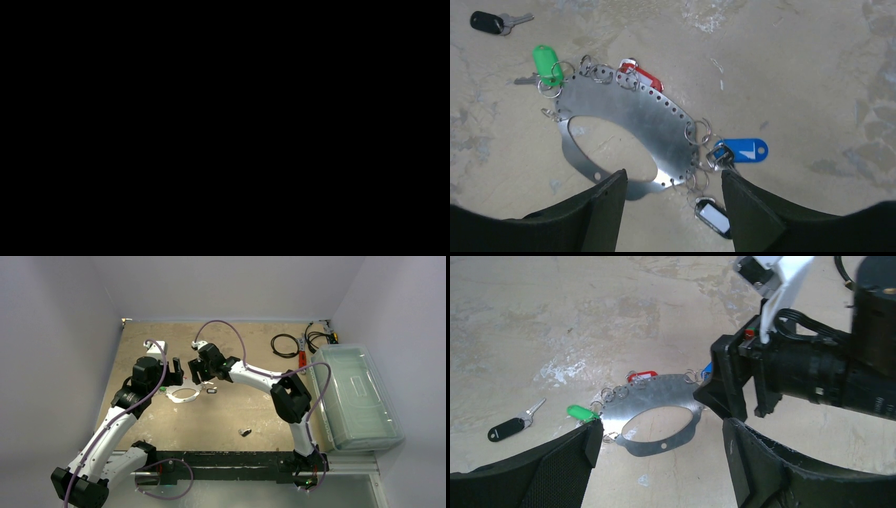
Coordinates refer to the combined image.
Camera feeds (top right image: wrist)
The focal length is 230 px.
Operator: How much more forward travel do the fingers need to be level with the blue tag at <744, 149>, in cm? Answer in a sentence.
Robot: Along the tool axis, the blue tag at <744, 149> sits beyond the tool tip by 4.7 centimetres.
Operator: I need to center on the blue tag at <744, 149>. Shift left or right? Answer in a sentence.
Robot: Relative to the end effector, the blue tag at <744, 149> falls on the right.
